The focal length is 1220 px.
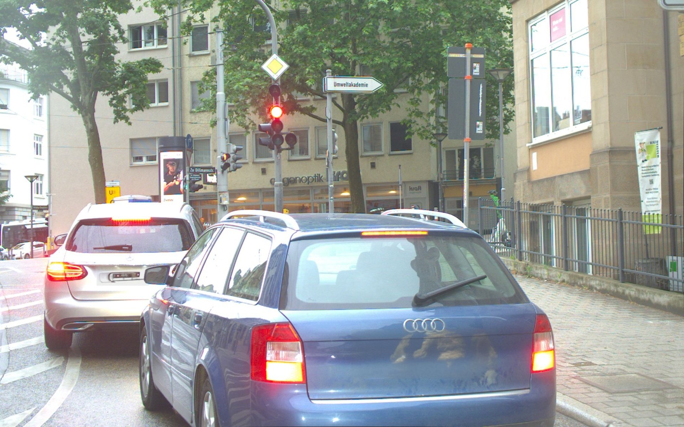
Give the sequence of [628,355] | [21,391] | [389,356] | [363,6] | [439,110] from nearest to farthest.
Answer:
[389,356] → [21,391] → [628,355] → [363,6] → [439,110]

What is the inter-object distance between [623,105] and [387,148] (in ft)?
150

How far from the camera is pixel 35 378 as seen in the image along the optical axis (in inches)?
407

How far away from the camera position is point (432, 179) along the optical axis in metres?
57.7

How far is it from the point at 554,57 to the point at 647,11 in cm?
343

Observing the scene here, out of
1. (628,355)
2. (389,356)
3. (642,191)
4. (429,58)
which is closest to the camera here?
(389,356)

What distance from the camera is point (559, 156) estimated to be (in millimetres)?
20386

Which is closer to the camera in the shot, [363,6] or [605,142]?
[605,142]

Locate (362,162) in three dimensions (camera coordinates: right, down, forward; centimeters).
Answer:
(92, -192, 5054)

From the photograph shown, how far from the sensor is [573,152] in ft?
65.1

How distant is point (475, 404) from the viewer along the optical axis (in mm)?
5592

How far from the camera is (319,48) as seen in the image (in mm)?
43944

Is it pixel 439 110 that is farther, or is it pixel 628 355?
pixel 439 110

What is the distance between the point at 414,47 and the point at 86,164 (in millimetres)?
25113

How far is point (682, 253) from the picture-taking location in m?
18.0

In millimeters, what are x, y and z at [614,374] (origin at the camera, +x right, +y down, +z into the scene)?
(2272, 1354, 10086)

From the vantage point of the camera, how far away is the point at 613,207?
18126 mm

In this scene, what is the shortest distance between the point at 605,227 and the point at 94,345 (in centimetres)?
945

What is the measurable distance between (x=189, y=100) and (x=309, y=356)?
58724 mm

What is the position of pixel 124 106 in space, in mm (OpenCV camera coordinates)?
(-11447, -5409, 64803)

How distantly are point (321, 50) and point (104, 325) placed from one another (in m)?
32.4

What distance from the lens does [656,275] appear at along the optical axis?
15343 millimetres
